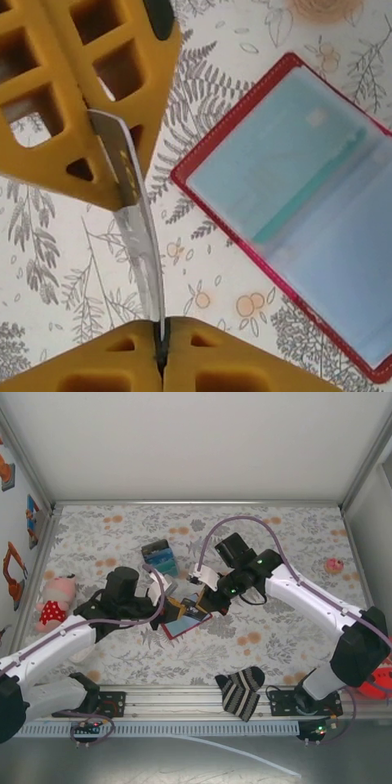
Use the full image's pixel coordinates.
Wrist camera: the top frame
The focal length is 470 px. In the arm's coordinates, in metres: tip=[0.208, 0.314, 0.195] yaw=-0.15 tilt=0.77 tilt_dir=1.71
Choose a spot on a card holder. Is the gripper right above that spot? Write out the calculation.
Card holder: pixel (349, 211)
Where the gripper would land: (248, 316)
Offset right in the picture: about 0.058 m
Offset up in the picture: about 0.054 m
Picture right, in the arm's axes = (cos(yaw), sin(yaw)) = (cos(-0.15), sin(-0.15)) = (0.989, -0.149)
Picture up, in the arm's axes = (-sin(yaw), cos(yaw)) = (0.149, 0.989)
Move = offset right * picture right + offset up * picture up = 0.058 * (0.989, -0.149) + 0.054 * (0.149, 0.989) = (0.065, 0.045) m
Goal = tip + move = (0.208, 0.314) + (0.065, 0.045) = (0.273, 0.359) m
Distance to move = sqrt(0.065^2 + 0.045^2) = 0.079 m
Lined up (within 0.02 m)? 0.079 >= 0.02, so no
